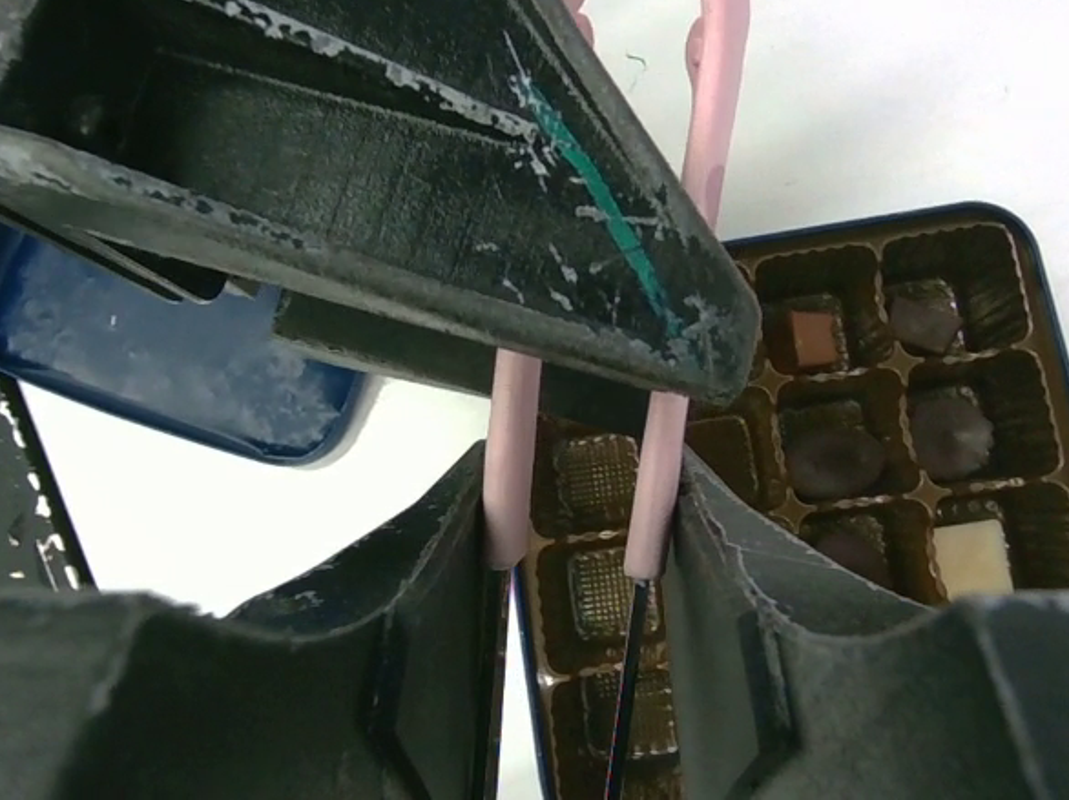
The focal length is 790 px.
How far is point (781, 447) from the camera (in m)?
0.266
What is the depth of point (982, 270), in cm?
26.9
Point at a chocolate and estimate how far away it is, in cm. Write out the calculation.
Pixel: (953, 430)
Edges: (913, 438), (993, 438)
Apparent span = 993 - 913 = 80 px
Physical span ≈ 2.8 cm
Distance from the camera = focal length * physical span / apparent span = 790 * 2.8 / 80 = 27.6 cm
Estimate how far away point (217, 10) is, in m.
0.078
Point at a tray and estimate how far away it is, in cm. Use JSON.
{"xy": [947, 254], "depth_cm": 27.3}
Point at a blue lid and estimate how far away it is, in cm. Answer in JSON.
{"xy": [179, 367], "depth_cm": 33.6}
